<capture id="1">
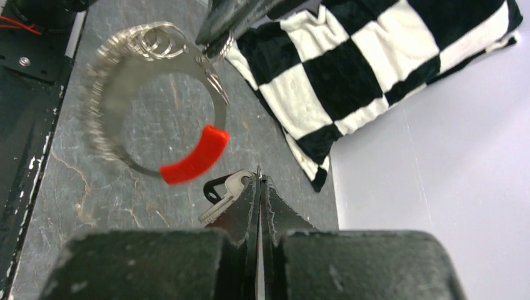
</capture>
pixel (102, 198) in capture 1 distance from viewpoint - 0.37 m
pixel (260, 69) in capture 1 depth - 0.65 m
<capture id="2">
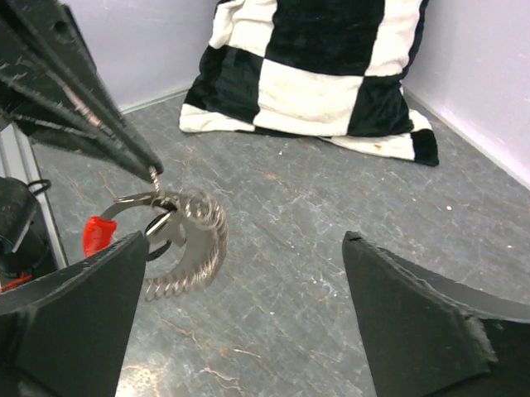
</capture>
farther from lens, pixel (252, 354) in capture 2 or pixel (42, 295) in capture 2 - pixel (252, 354) in capture 2
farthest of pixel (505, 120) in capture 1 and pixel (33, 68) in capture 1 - pixel (505, 120) in capture 1
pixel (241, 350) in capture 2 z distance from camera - 0.43 m
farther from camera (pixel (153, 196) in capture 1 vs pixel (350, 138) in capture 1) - pixel (350, 138) in capture 1
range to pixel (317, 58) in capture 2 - 0.55 m
